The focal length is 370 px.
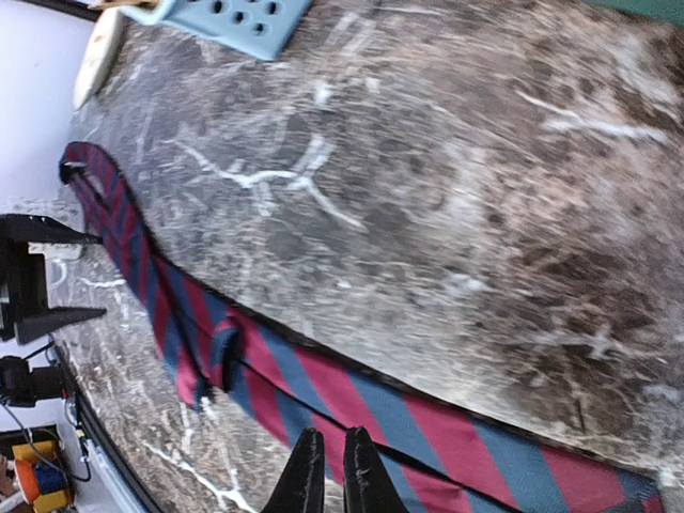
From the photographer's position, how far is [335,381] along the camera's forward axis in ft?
0.532

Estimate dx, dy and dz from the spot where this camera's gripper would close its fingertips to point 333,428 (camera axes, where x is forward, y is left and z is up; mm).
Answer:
(68, -1, -30)

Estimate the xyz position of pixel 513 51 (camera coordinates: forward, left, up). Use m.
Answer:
(0.120, -0.074, 0.083)

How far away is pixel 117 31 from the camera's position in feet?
1.347

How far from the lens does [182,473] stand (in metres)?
0.263

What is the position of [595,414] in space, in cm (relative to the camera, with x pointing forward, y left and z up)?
(9.8, -9.4, -5.6)

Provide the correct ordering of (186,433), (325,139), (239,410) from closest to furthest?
(325,139) → (239,410) → (186,433)

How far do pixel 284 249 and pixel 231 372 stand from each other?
8.3 centimetres

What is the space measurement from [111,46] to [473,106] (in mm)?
534

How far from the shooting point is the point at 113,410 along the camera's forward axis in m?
0.365

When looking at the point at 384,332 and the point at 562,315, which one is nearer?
the point at 562,315

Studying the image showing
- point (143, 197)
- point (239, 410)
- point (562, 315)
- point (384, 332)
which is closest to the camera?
point (562, 315)

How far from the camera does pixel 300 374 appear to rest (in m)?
0.174

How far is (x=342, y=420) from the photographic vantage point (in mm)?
160

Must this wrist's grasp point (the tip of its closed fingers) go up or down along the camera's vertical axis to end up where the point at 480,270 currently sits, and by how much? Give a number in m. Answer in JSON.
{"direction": "up", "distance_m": 0.047}

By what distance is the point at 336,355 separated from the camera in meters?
0.169

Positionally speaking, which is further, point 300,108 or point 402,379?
point 300,108

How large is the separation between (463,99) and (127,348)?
0.360m

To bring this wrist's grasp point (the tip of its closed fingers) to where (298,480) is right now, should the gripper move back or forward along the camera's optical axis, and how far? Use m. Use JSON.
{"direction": "back", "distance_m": 0.027}

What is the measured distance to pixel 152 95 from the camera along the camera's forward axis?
319 millimetres

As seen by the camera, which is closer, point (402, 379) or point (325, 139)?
point (402, 379)

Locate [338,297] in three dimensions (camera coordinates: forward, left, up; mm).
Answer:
(169, -3, -19)

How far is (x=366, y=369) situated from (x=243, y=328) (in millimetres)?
78

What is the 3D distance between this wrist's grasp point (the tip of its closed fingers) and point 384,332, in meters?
0.067

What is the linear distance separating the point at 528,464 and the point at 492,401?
0.030m

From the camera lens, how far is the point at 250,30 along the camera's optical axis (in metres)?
0.176

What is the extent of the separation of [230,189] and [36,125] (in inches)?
28.10
